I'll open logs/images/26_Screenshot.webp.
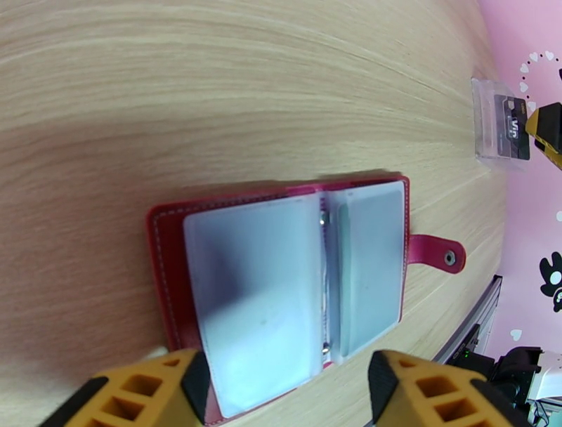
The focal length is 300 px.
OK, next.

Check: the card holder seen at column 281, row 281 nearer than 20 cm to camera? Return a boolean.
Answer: true
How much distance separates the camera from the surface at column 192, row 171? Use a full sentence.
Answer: The range from the camera to the surface at column 192, row 171 is 10.0 cm.
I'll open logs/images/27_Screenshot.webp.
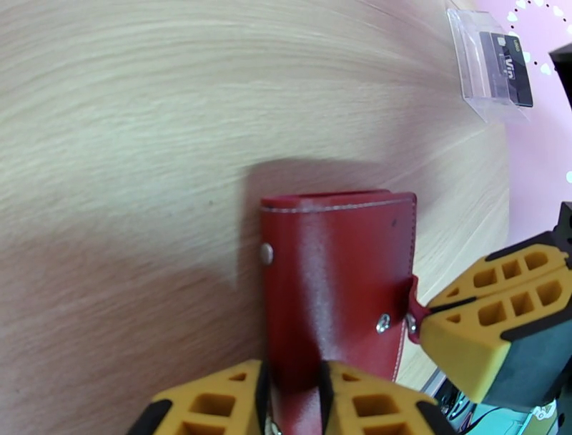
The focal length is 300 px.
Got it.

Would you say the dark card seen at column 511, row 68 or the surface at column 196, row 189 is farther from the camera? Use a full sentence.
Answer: Of the dark card seen at column 511, row 68 and the surface at column 196, row 189, the more distant from the viewpoint is the dark card seen at column 511, row 68.
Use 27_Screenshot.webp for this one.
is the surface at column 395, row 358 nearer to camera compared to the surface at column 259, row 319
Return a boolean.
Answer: false
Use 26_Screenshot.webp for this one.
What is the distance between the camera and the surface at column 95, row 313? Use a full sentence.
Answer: Looking through the camera, the surface at column 95, row 313 is about 8.2 cm away.
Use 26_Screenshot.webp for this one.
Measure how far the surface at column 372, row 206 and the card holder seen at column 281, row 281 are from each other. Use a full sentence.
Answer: The estimated distance from the card holder seen at column 281, row 281 to the surface at column 372, row 206 is 6.2 cm.
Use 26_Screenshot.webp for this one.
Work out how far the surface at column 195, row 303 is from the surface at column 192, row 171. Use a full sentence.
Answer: The distance separating the surface at column 195, row 303 and the surface at column 192, row 171 is roughly 4.6 cm.
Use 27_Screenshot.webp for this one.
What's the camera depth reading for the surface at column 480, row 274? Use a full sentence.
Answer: Seen from the camera, the surface at column 480, row 274 lies at a depth of 9.9 cm.
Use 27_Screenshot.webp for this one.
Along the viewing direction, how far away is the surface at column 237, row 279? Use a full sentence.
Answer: The surface at column 237, row 279 lies at roughly 9.0 cm from the camera.
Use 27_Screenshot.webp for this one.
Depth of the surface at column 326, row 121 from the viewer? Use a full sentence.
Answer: Judging by eye, the surface at column 326, row 121 is 10.8 cm from the camera.
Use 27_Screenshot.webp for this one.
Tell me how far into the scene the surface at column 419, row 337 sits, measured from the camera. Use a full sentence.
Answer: The scene depth at the surface at column 419, row 337 is 10.3 cm.
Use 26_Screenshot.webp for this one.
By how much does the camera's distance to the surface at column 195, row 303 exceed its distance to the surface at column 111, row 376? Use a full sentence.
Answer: Compared with the surface at column 111, row 376, the surface at column 195, row 303 is farther from the lens by 3.4 cm.
